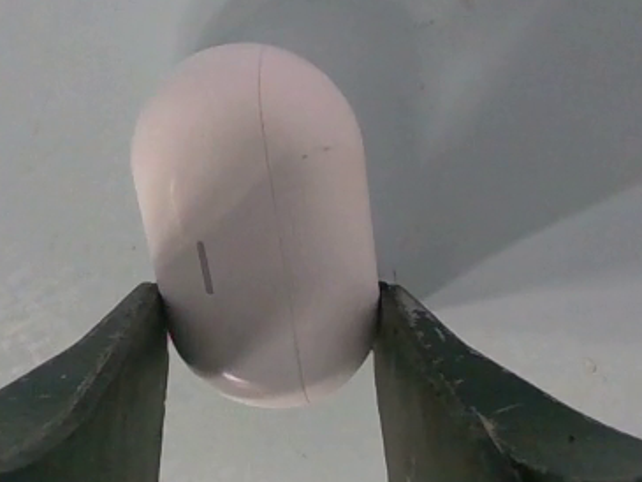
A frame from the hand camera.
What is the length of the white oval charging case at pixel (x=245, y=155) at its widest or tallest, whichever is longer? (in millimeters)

roughly 64 millimetres

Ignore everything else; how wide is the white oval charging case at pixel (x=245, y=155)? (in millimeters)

roughly 38 millimetres

